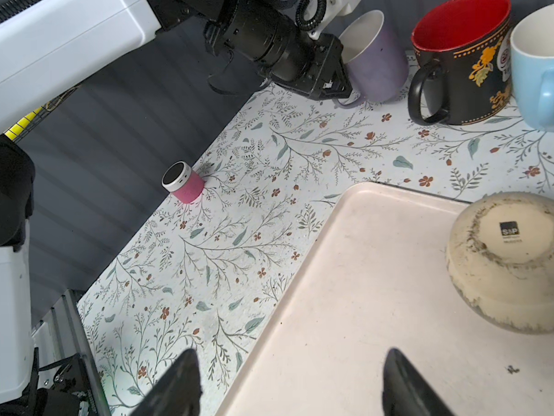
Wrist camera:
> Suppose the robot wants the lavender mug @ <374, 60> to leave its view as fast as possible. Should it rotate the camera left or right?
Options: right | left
left
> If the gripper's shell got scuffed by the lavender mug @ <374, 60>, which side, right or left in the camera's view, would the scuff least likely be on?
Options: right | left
left
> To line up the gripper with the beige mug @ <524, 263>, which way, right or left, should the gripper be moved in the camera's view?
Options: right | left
right
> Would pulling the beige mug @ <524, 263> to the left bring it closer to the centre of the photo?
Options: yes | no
yes
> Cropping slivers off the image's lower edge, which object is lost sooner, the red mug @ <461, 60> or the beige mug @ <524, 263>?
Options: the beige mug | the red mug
the beige mug
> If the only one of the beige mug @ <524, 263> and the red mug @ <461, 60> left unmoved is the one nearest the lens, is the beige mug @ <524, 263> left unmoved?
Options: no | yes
yes
